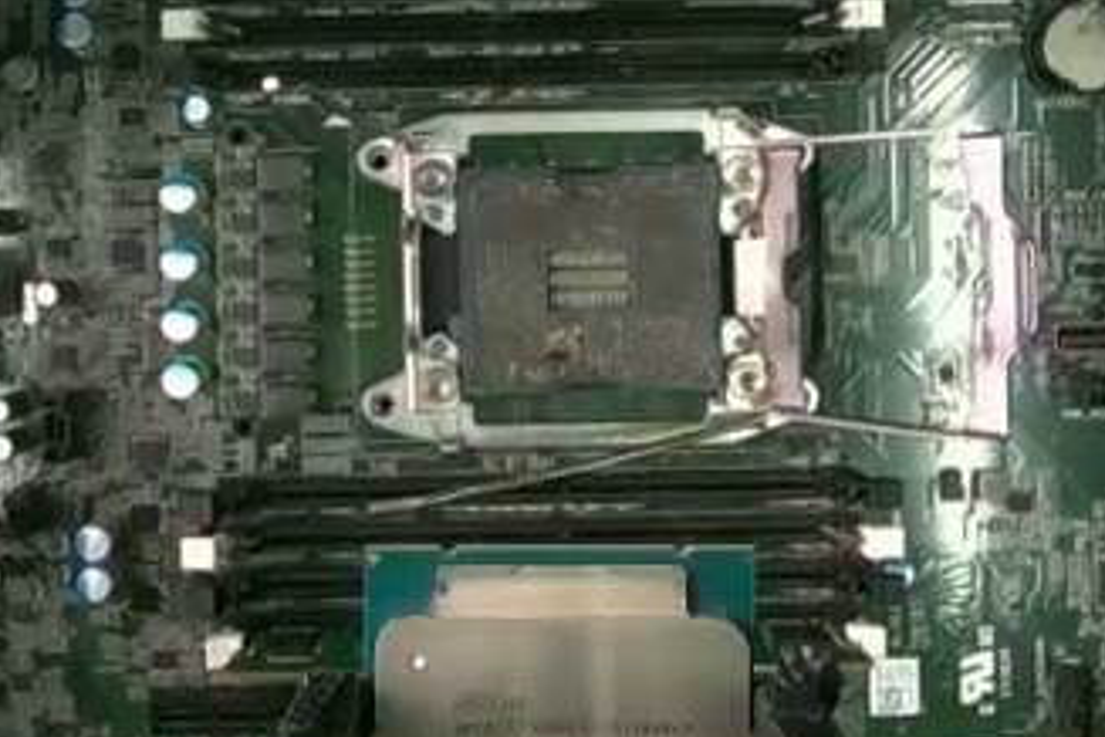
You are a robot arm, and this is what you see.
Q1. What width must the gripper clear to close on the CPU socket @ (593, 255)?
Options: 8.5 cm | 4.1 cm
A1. 8.5 cm

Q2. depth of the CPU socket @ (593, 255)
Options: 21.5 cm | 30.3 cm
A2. 30.3 cm

